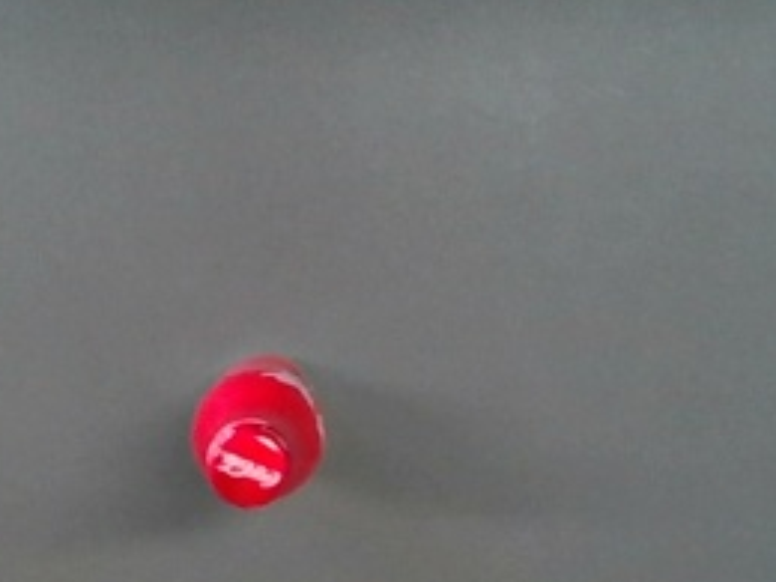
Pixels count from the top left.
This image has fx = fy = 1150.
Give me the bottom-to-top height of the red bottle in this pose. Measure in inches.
6.0 inches

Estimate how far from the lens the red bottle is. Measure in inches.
15.9 inches

